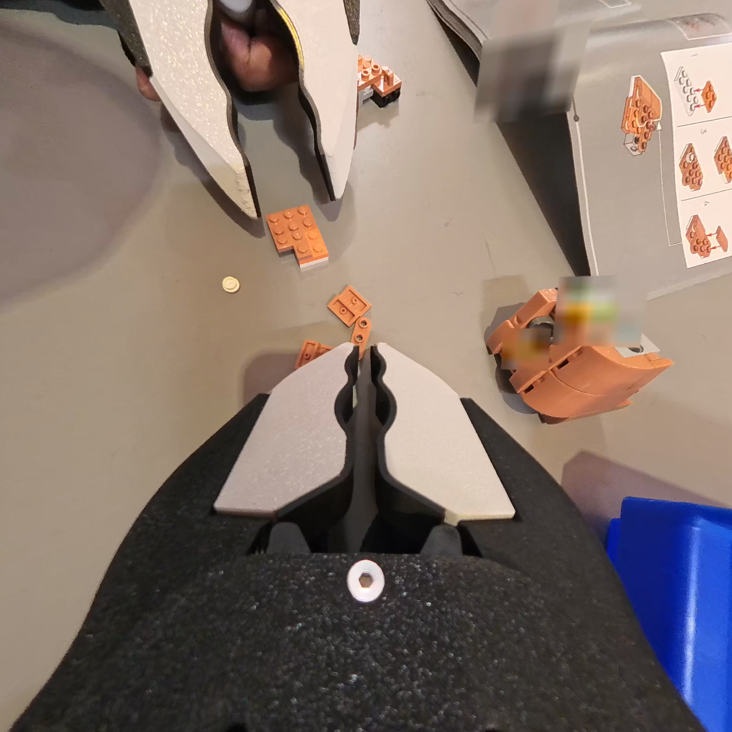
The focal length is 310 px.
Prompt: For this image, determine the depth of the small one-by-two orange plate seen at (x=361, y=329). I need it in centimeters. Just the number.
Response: 15.8

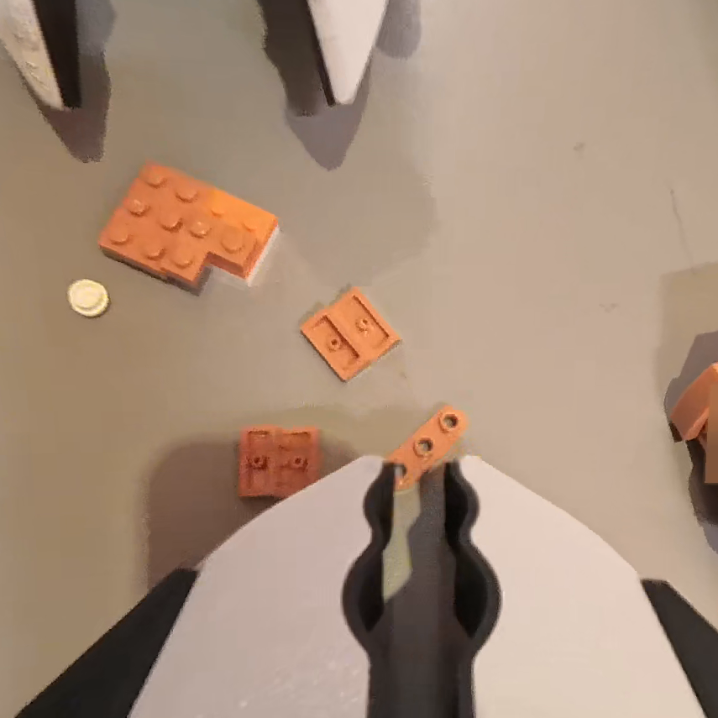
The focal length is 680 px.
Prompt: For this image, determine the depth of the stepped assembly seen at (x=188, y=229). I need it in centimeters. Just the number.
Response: 16.7

